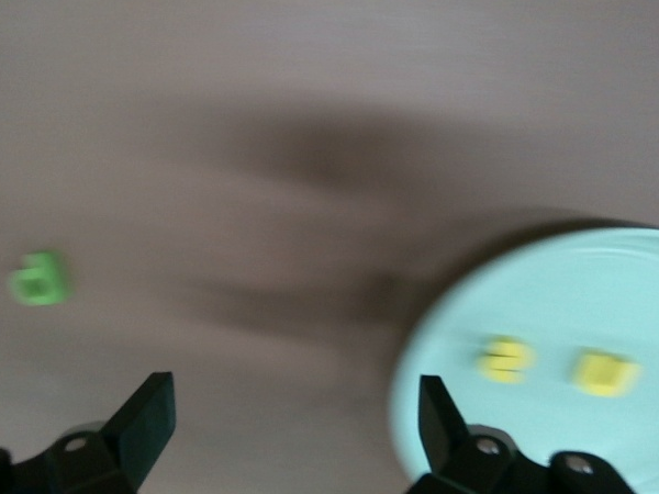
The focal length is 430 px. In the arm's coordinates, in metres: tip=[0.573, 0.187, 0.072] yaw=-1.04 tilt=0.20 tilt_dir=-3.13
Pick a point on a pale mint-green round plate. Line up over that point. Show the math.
Pale mint-green round plate: pixel (571, 293)
Going straight down, the gripper lands at: (321, 300)
Offset right in the picture: about 0.128 m
Offset up in the picture: about 0.011 m
Picture right, in the arm's axes = (cos(yaw), sin(yaw)) = (cos(-1.04), sin(-1.04)) = (0.506, -0.862)
Picture up, in the arm's axes = (-sin(yaw), cos(yaw)) = (0.862, 0.506)
Move = offset right * picture right + offset up * picture up = 0.128 * (0.506, -0.862) + 0.011 * (0.862, 0.506) = (0.074, -0.105) m
Target = tip + move = (0.573, 0.187) + (0.074, -0.105) = (0.647, 0.082) m
Length of the move = sqrt(0.074^2 + (-0.105)^2) = 0.128 m
Lined up before moving (within 0.02 m)? 0.128 >= 0.02, so no
